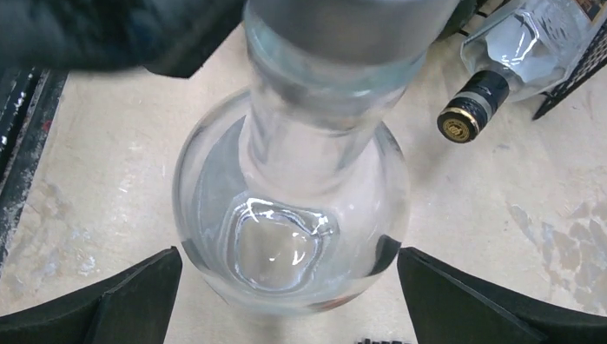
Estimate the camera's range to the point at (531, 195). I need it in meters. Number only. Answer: 0.311
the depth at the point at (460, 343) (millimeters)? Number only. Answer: 95
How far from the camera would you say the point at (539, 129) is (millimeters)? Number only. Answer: 339
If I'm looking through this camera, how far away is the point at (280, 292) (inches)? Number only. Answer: 5.4
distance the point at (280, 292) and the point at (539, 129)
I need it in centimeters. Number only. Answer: 30.9
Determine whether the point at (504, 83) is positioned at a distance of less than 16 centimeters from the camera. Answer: No
